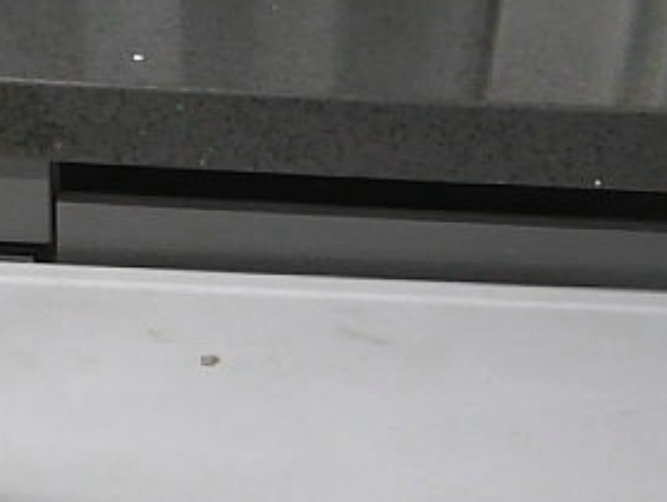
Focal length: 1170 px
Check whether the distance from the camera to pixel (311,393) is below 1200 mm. yes
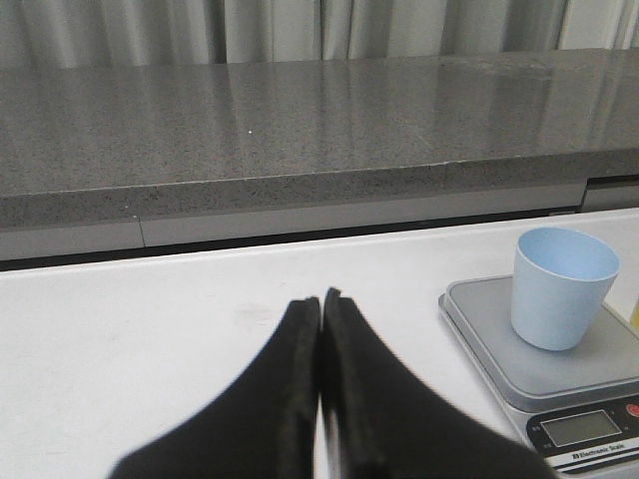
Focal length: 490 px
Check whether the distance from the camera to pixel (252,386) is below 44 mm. no
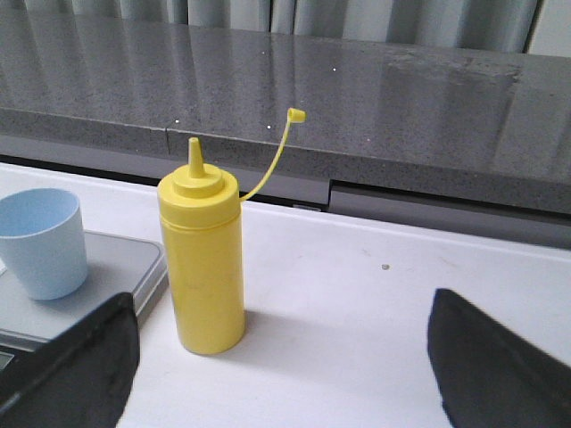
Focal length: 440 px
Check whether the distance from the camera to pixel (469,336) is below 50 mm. no
